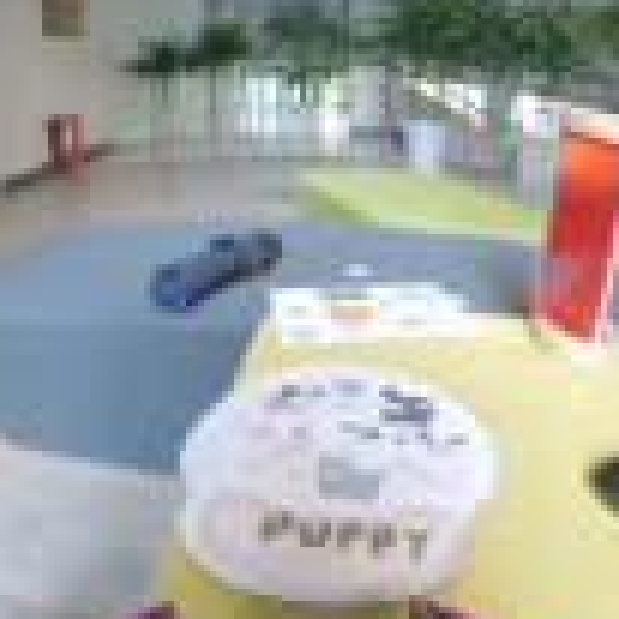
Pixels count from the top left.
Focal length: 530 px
Out of the yellow table at (x=573, y=573) and the round white mat at (x=339, y=471), closest to the camera is the yellow table.
Looking at point (x=165, y=171) and point (x=327, y=549), the one further back is point (x=165, y=171).
In this image, the depth of point (x=339, y=177) is roughly 1.53 m.
In camera coordinates, point (x=459, y=453) has a depth of 0.35 m.
The picture puts point (x=33, y=267) at a depth of 0.91 m.
The distance between the lens and point (x=141, y=51) is 5.98 m.
The camera sees point (x=363, y=273) at a depth of 0.80 m.
